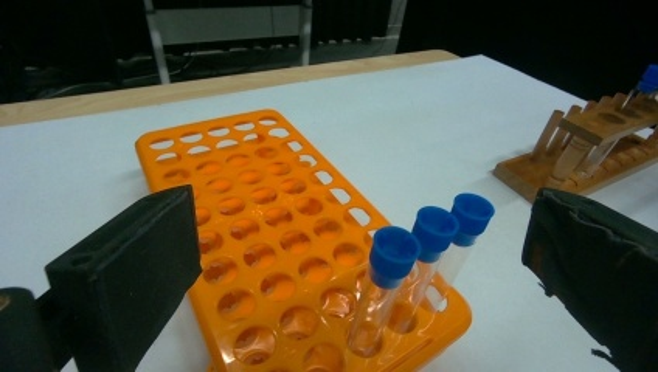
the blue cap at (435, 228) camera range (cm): 13
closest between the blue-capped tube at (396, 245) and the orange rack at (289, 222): blue-capped tube
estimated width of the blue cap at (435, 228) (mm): 14
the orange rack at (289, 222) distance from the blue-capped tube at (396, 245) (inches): 4
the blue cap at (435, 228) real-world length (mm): 22
